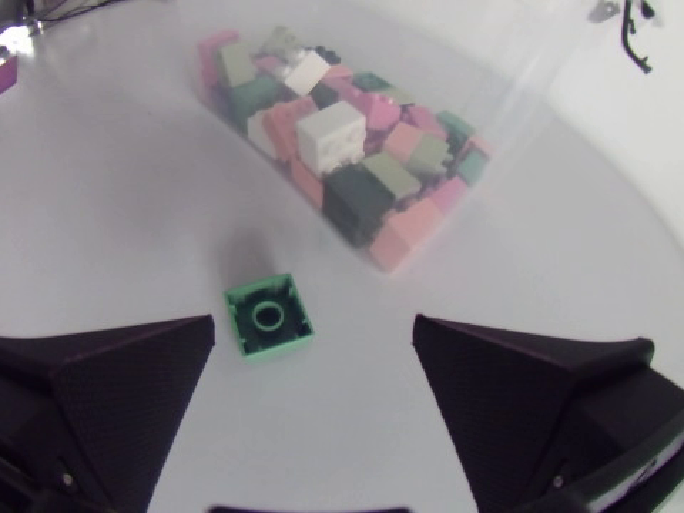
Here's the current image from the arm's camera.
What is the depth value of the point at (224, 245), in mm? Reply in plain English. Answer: The point at (224, 245) appears at a camera distance of 171 millimeters.
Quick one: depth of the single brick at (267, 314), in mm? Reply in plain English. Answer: From the lens, the single brick at (267, 314) is about 138 millimeters away.
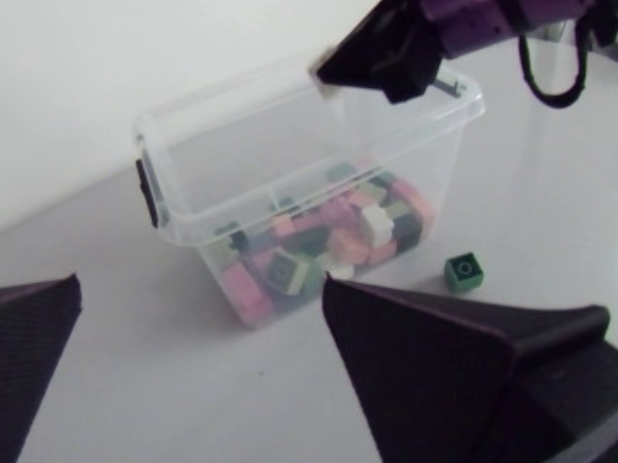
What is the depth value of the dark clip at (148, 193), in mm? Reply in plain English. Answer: The dark clip at (148, 193) appears at a camera distance of 267 millimeters.
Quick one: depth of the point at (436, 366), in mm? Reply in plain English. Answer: From the lens, the point at (436, 366) is about 67 millimeters away.
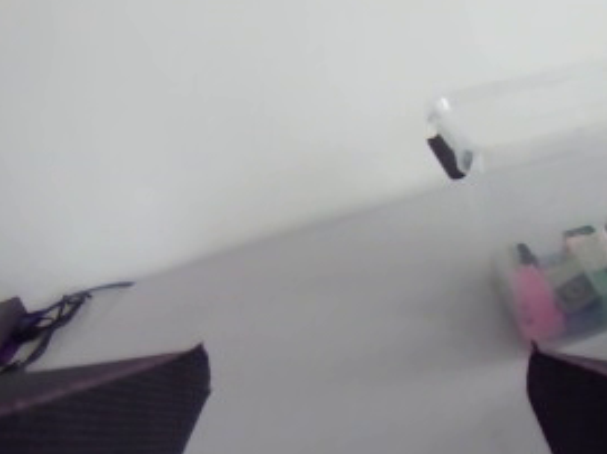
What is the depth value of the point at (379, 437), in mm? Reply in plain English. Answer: The point at (379, 437) appears at a camera distance of 339 millimeters.
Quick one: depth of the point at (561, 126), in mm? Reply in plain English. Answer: From the lens, the point at (561, 126) is about 422 millimeters away.
